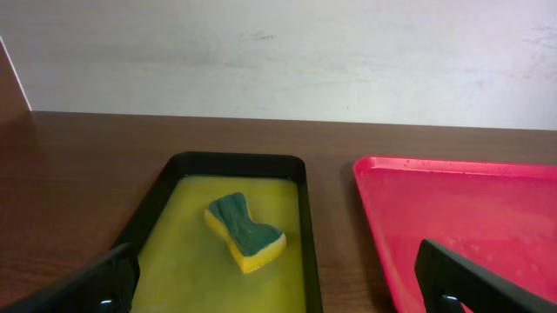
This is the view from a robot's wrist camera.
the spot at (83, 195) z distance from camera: 373 millimetres
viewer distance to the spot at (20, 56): 550 millimetres
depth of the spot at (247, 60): 554 millimetres
